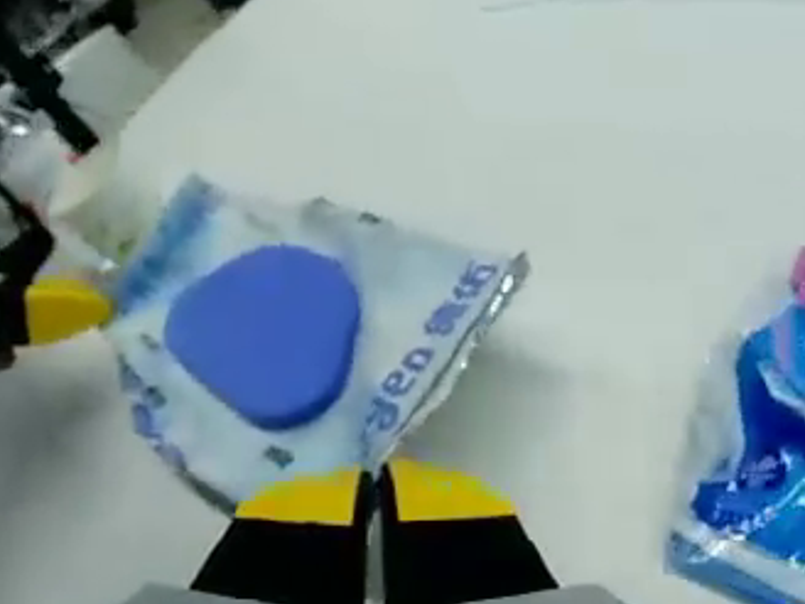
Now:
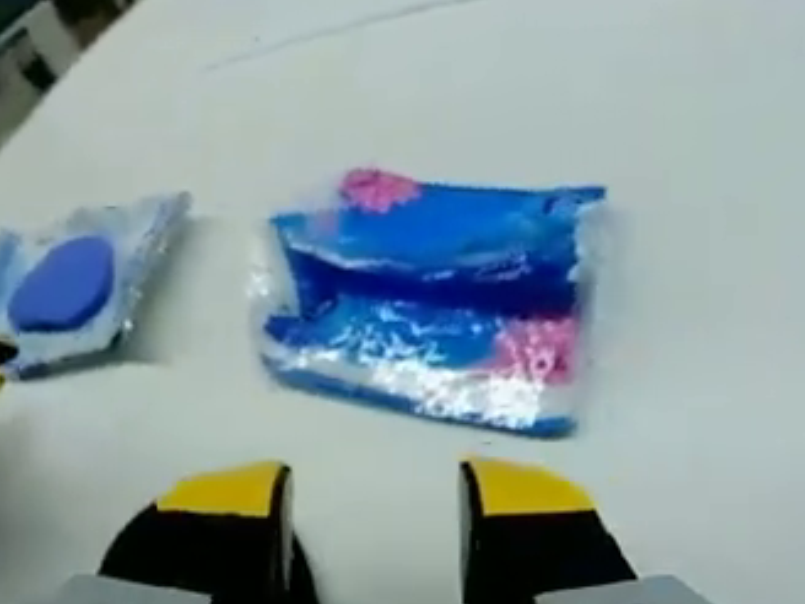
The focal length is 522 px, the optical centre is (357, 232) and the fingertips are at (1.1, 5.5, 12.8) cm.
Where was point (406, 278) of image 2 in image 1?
out of view
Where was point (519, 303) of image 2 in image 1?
out of view
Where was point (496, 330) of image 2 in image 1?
out of view
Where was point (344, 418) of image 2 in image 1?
out of view
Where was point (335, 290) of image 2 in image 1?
[780, 448]
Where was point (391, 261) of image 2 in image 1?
out of view
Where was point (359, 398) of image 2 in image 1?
out of view
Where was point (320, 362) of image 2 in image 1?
[739, 550]
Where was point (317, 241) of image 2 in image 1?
[800, 388]
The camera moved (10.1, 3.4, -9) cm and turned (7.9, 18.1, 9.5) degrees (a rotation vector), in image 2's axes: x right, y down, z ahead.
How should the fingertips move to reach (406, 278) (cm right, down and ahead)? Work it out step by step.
Match in image 1: out of view, so can't triangulate
Estimated depth ≈ 18.6 cm
Right of the camera = (x - centre x) * depth / focal length = (406 - 357) * 18.6 / 522 = 1.7 cm
Down from the camera = (y - centre y) * depth / focal length = (278 - 232) * 18.6 / 522 = 1.6 cm
From the fingertips = (right, down, depth) - fingertips = (1.7, 1.6, 18.6) - (1.1, 5.5, 12.8) = (0.6, -3.9, 5.8) cm
Between the fingers? no
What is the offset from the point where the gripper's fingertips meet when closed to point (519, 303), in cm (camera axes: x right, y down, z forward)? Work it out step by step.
Match in image 1: out of view, so can't triangulate
Estimated depth ≈ 17.0 cm
Right of the camera ≈ 5.5 cm
Down from the camera ≈ 2.4 cm
From the fingertips = (right, down, depth) - fingertips = (5.5, 2.4, 17.0) - (1.1, 5.5, 12.8) = (4.4, -3.1, 4.2) cm
Between the fingers? no
